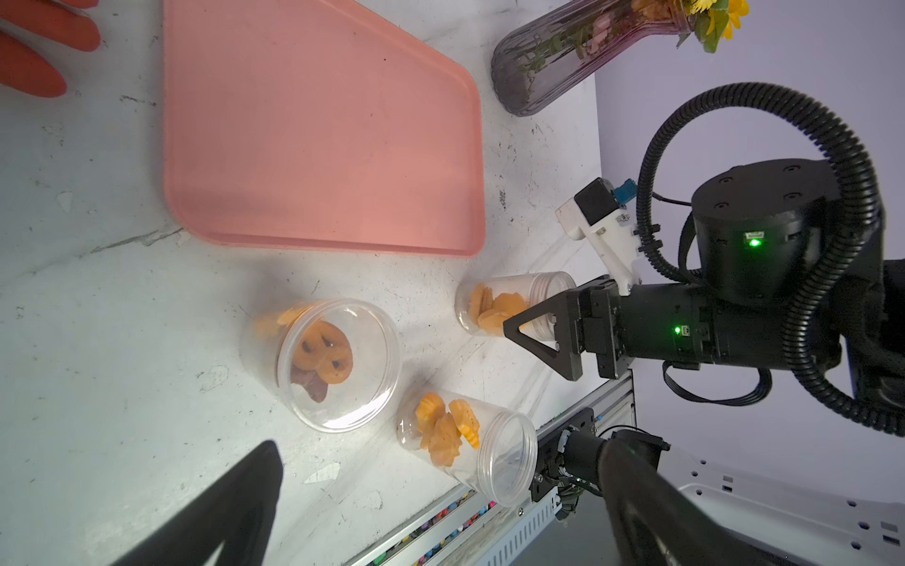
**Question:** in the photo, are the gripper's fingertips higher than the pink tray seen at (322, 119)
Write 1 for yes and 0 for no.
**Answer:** 0

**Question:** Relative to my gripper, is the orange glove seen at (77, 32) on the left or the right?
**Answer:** left

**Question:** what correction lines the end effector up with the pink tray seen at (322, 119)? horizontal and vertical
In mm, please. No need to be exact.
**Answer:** left: 109, up: 79

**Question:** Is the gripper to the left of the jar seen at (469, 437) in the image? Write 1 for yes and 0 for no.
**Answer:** 1

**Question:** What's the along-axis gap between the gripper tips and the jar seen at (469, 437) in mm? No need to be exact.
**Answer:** 118

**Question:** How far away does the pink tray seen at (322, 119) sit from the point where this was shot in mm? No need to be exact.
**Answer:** 283

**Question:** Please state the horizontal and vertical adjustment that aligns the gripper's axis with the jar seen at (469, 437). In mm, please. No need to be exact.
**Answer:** right: 20, down: 142

